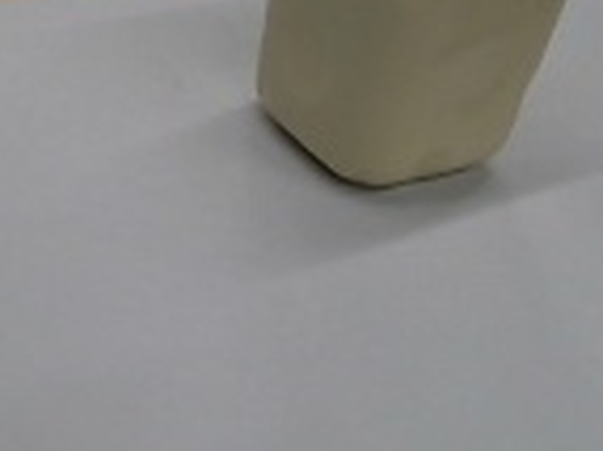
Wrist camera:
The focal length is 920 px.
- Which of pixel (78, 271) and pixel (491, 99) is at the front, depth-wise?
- Pixel (78, 271) is nearer.
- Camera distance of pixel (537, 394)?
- Around 277 mm.
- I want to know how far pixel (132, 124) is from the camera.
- It's about 355 mm away.
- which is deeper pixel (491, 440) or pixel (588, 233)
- The farther one is pixel (588, 233).
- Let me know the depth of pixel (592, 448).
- The camera is 263 mm from pixel (592, 448).
